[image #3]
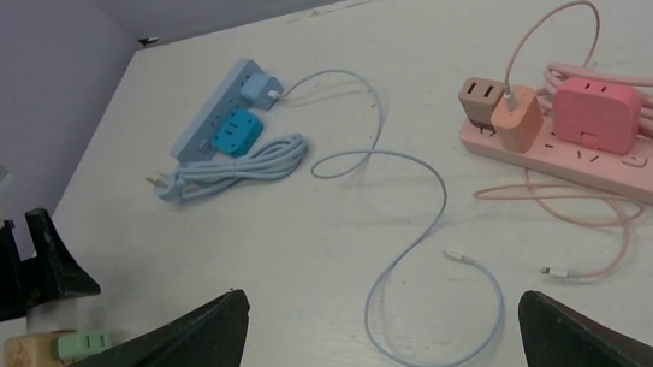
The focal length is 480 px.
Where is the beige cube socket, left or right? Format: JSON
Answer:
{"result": "right"}
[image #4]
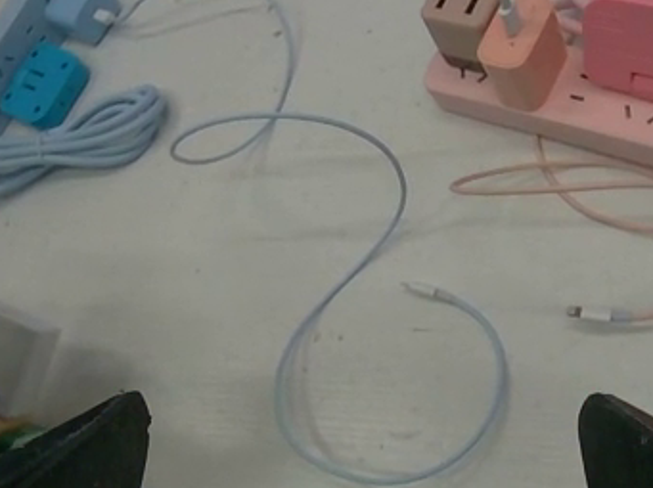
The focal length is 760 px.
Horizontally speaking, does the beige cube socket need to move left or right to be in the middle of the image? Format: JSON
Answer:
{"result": "left"}
